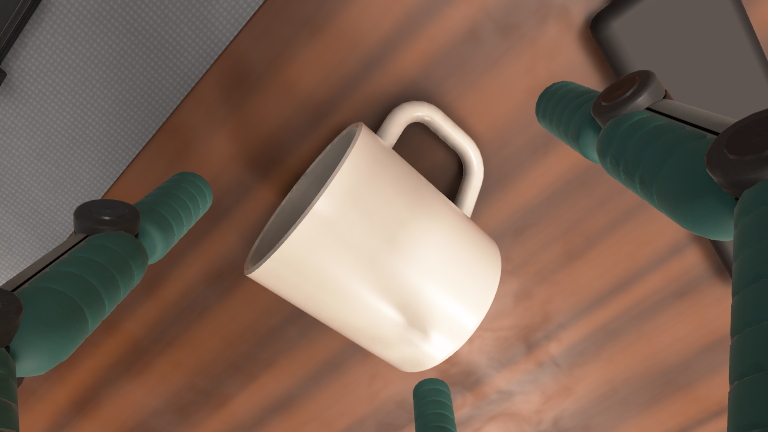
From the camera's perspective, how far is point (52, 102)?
0.64 m

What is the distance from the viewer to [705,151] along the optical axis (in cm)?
7.4

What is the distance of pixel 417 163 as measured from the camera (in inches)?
10.26

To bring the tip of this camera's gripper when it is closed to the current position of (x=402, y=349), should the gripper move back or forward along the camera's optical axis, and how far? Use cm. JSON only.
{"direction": "forward", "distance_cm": 4.3}

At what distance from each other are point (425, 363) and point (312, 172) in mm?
119

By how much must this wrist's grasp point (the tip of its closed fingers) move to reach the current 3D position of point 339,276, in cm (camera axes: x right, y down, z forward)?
(-2.1, 1.5, 2.2)

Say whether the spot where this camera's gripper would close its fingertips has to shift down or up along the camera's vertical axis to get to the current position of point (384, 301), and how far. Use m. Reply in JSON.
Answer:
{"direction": "down", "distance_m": 0.026}

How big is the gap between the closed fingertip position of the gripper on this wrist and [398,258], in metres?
0.03

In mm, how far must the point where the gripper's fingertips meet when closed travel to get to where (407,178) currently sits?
47

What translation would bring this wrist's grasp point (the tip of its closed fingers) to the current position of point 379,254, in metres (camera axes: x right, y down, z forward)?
(-0.005, 0.006, 0.022)

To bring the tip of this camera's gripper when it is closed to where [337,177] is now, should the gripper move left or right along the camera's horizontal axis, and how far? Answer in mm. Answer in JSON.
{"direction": "left", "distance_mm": 21}

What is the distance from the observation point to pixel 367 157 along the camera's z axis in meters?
0.19

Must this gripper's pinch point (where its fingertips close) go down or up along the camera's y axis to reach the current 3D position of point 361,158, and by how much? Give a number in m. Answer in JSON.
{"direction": "up", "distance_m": 0.034}

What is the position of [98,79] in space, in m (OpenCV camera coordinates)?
(-0.390, -0.186, 0.630)

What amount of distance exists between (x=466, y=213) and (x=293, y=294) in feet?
0.33

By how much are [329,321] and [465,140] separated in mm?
117

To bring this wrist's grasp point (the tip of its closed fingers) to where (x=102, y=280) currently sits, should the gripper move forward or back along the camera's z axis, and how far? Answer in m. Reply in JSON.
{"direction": "back", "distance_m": 0.066}

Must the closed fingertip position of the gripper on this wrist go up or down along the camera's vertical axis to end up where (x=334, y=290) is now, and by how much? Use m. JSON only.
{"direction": "down", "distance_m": 0.021}

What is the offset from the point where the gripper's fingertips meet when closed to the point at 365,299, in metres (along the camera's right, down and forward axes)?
(-0.011, 0.025, 0.027)

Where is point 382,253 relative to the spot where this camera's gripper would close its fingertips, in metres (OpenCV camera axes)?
(-0.004, 0.005, 0.022)
